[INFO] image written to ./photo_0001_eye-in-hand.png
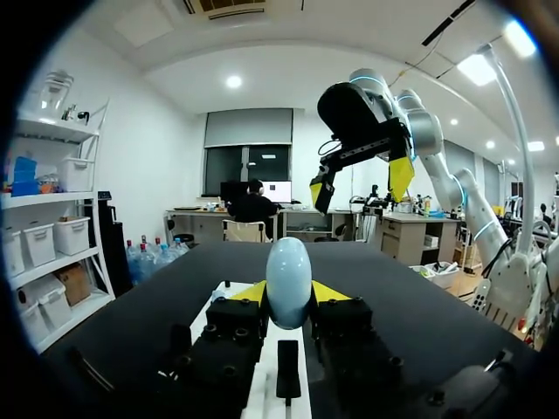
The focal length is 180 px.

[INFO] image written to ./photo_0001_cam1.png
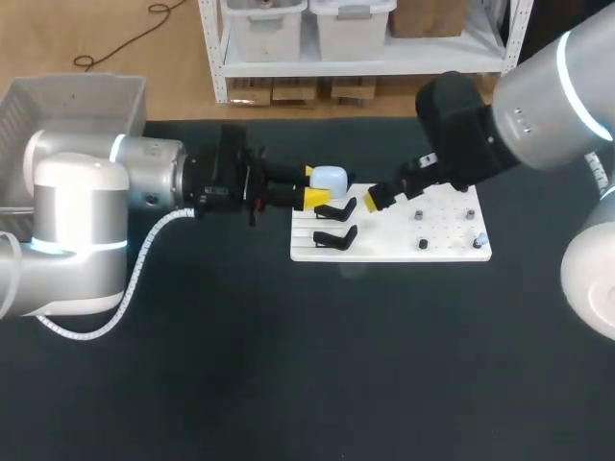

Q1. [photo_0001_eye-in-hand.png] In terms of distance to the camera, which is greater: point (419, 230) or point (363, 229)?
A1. point (363, 229)

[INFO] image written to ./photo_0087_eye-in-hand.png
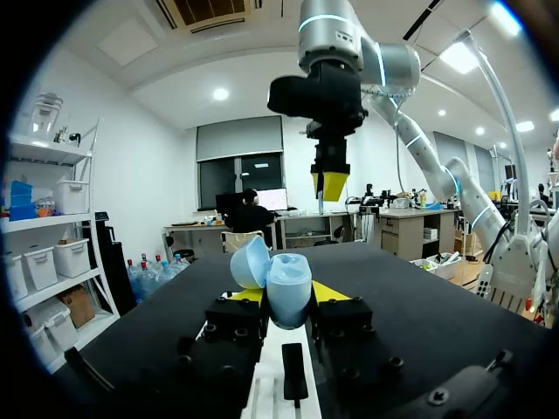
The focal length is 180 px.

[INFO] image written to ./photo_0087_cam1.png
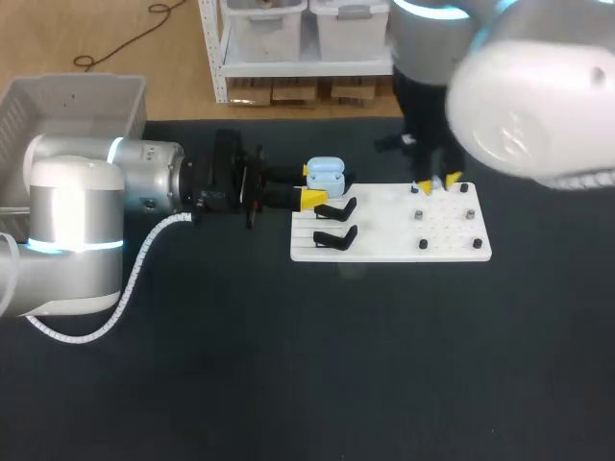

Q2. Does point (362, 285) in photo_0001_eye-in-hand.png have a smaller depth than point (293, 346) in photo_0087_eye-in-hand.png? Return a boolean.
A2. false

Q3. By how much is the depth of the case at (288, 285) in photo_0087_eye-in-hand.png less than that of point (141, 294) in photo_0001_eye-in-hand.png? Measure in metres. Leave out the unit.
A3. 0.17

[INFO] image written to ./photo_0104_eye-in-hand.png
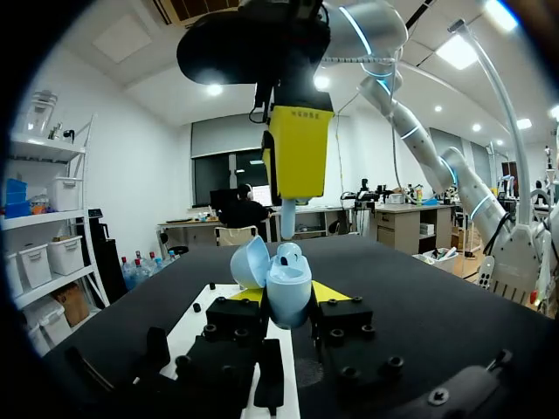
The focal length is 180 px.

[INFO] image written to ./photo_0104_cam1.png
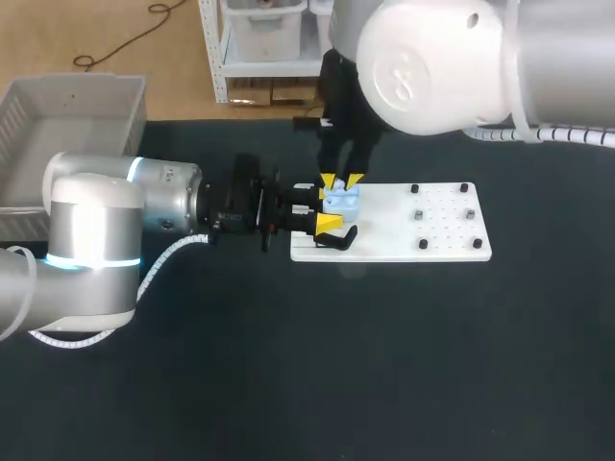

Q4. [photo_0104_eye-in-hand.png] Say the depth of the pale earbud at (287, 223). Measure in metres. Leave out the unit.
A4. 0.09

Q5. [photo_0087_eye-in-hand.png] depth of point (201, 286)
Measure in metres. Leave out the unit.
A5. 0.40

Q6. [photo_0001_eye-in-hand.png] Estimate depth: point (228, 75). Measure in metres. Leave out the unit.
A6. 1.74

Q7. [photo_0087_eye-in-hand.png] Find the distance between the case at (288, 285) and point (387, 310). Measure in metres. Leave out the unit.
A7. 0.27

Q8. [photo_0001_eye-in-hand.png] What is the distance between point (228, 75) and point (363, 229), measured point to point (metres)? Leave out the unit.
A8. 2.76

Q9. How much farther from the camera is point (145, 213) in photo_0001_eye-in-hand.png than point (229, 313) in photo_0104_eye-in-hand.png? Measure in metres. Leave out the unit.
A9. 1.73

